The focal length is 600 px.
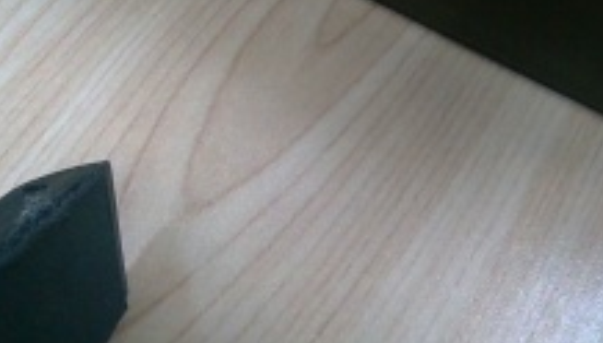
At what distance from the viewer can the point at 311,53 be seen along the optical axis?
115 mm

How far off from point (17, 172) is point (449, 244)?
0.07 meters

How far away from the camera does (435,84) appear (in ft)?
0.36

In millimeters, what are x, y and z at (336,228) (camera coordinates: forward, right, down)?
(100, 6, 9)

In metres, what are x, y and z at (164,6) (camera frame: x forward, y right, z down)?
(0.122, -0.027, -0.033)

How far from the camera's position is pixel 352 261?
9.7 centimetres

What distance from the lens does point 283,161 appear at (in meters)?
0.11

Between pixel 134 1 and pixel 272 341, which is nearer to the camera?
pixel 272 341

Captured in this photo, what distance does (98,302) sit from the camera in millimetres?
81

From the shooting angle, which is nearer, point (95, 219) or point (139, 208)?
point (95, 219)

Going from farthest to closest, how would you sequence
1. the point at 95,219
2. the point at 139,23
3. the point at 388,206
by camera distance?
the point at 139,23, the point at 388,206, the point at 95,219

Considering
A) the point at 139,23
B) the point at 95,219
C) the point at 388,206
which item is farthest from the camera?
the point at 139,23

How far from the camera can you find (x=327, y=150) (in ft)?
0.35

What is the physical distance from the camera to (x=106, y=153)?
109 millimetres

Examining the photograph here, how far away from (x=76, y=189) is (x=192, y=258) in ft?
0.09

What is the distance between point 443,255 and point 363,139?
0.03 meters

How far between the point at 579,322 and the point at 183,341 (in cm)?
6.1

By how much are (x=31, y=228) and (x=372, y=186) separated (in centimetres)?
5.3

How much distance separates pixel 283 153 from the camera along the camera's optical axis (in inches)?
4.19

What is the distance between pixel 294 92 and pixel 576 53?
0.162 ft

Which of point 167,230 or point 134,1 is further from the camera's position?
point 134,1

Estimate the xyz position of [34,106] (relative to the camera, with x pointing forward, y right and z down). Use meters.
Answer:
(0.115, -0.048, -0.012)

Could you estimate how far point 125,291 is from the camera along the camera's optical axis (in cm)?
9.5
